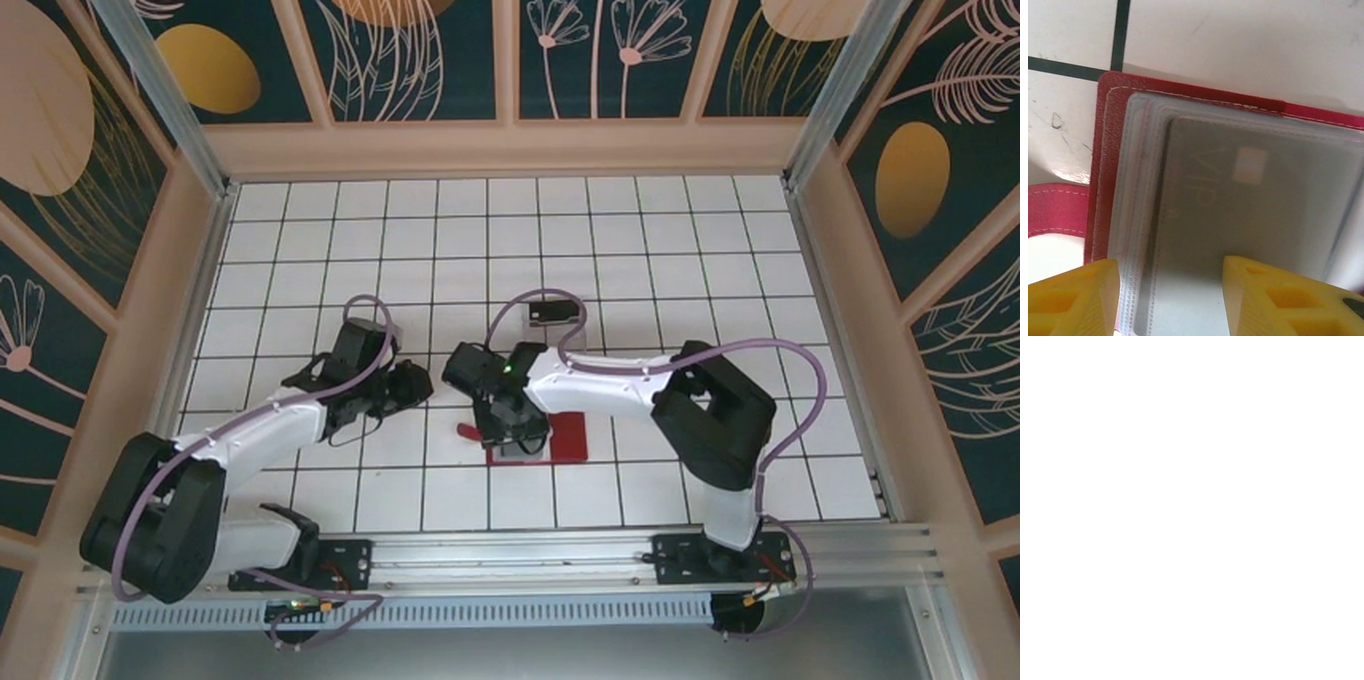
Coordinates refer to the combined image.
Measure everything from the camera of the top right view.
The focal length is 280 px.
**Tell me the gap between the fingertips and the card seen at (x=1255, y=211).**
0.035m

